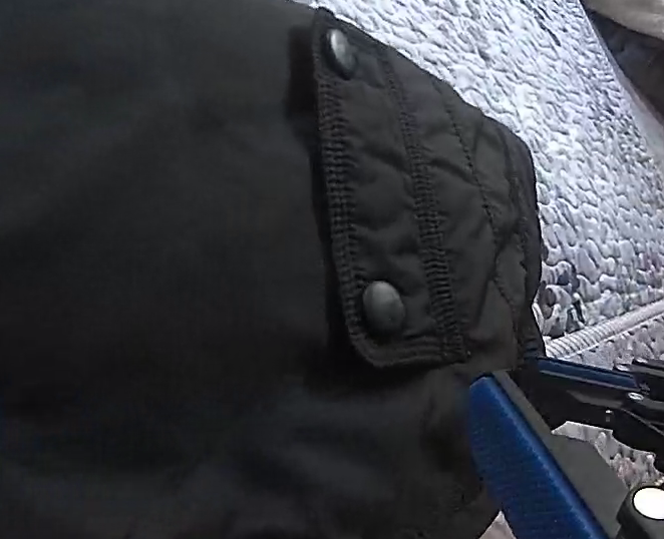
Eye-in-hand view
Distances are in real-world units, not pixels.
Point (568,521) and point (438,288) sit about 12.1 cm from each other.
The camera depth at point (364,388) is 17.1 cm.
The distance between the lens and point (568,521) is 8.2 cm.
Seen from the camera, point (438,288) lies at a depth of 19.9 cm.
Point (290,183) is at a depth of 16.9 cm.
The camera depth at point (395,437) is 17.1 cm.
The Euclidean distance from point (290,183) to point (472,226) measures 8.4 cm.
